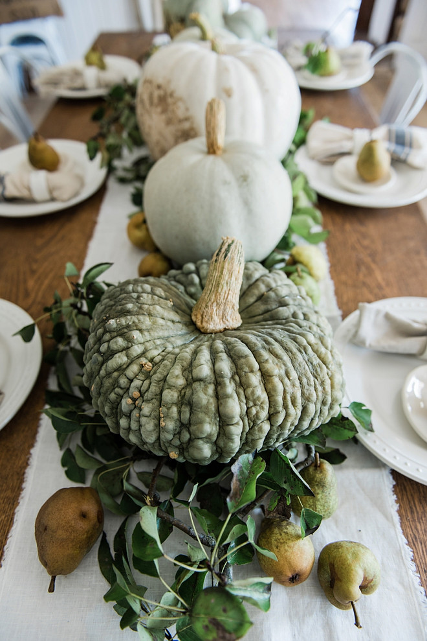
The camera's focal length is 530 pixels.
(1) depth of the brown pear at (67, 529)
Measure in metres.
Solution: Close to 0.548 metres.
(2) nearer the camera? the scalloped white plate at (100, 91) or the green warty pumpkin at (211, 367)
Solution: The green warty pumpkin is in front.
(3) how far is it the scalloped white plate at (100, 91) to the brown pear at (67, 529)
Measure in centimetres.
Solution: It comes to 116.9 centimetres.
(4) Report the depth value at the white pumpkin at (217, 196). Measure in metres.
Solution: It's about 0.726 metres away.
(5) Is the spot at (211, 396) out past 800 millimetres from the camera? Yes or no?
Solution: no
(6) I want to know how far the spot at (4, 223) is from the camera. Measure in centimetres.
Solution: Depth: 101.9 centimetres.
